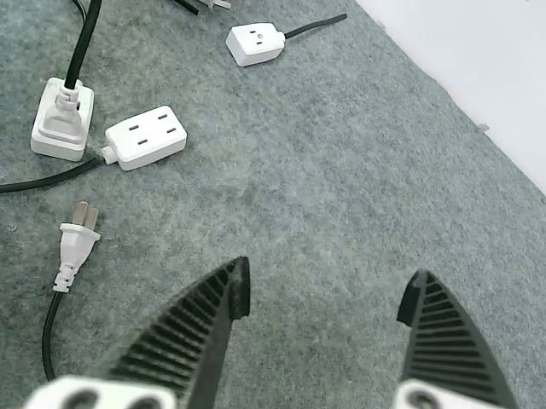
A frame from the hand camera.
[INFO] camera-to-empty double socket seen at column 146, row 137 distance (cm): 26.1
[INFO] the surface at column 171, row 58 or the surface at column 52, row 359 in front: surface at column 52, row 359
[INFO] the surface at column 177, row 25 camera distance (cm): 33.3
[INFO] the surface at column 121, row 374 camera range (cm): 7.5
